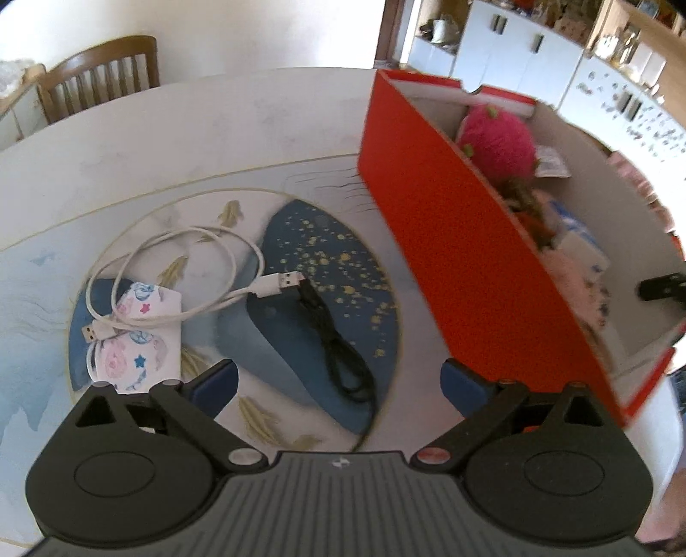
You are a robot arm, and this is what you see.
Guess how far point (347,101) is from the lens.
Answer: 39.8 centimeters.
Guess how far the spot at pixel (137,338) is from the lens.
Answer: 18.2 centimeters.
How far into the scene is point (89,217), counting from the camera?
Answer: 23.7 centimeters.
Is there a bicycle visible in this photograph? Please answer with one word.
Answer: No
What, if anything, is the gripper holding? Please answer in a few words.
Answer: It is holding nothing.
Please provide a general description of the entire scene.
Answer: A light-coloured table with a decorative pattern holds white and black cables, a small white patterned object, and an open red box filled with assorted items. A black gripper with blue pads is visible at the bottom of the view. In the background there are a wooden chair, white cabinets and shelves holding various objects.
